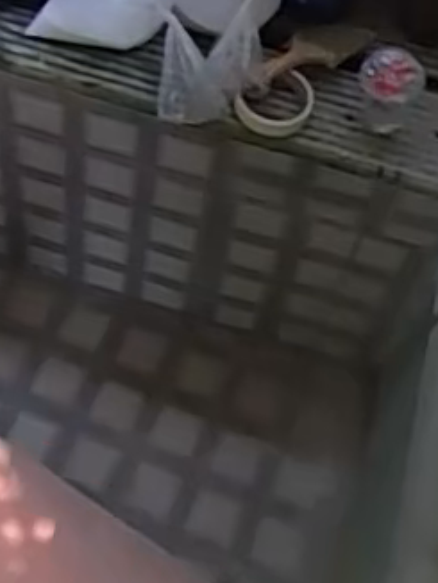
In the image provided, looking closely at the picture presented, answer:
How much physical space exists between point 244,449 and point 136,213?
0.431 metres

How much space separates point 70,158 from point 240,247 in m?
0.277

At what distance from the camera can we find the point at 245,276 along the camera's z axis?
154.1 centimetres

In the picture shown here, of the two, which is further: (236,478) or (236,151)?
(236,478)

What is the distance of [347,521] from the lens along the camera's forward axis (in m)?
1.576

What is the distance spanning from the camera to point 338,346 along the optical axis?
164.7 cm

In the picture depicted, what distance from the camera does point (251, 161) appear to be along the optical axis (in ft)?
4.170

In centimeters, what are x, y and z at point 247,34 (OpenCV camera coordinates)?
(3.3, -29.5, 115.2)

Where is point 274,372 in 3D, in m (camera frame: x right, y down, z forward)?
(0.087, 0.128, 1.662)

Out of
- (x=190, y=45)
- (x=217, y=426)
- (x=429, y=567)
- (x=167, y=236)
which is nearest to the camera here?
(x=429, y=567)

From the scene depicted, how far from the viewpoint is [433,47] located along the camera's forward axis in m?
1.320

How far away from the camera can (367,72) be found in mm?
1199

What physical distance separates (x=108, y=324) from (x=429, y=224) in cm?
61.8

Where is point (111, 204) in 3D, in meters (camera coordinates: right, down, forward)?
(-0.154, -0.125, 1.451)

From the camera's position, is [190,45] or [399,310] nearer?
[190,45]

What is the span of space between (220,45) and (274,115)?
109 mm

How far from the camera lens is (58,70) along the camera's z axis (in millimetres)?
1223

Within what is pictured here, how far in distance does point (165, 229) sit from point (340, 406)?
0.404m

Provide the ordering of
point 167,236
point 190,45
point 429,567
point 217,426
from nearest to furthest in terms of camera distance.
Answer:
point 429,567 < point 190,45 < point 167,236 < point 217,426

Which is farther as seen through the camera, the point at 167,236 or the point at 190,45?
the point at 167,236

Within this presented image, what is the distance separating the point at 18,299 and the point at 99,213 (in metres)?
0.298

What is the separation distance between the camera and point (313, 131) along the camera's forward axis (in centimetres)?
123.7

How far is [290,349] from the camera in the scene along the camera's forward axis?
168.0cm
